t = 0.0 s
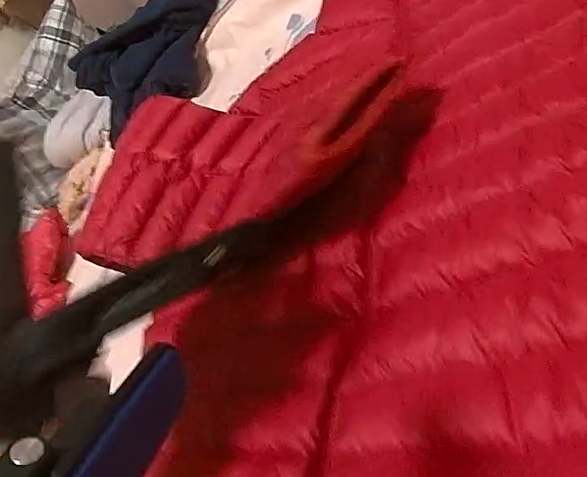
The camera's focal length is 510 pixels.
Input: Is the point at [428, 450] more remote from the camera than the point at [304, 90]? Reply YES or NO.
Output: NO.
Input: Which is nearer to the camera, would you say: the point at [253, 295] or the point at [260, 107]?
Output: point at [253, 295]
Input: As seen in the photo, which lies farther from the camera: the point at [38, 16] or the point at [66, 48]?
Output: point at [38, 16]
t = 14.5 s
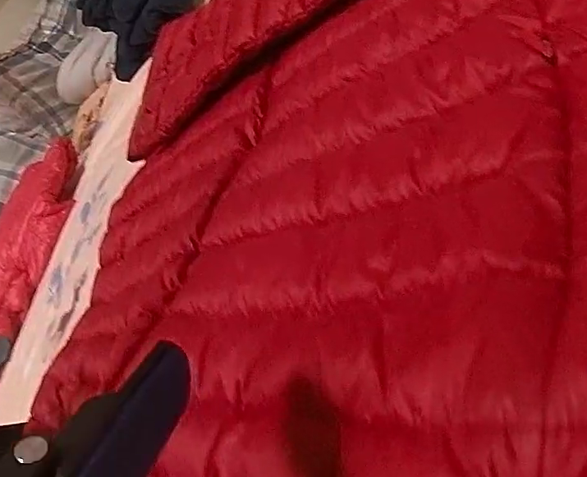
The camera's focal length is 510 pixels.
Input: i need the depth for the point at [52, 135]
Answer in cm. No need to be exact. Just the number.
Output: 120
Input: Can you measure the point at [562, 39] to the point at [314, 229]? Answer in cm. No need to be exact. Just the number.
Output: 10
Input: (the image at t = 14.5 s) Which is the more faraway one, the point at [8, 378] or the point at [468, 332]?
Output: point at [8, 378]
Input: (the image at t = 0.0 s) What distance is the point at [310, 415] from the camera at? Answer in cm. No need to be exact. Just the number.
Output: 21
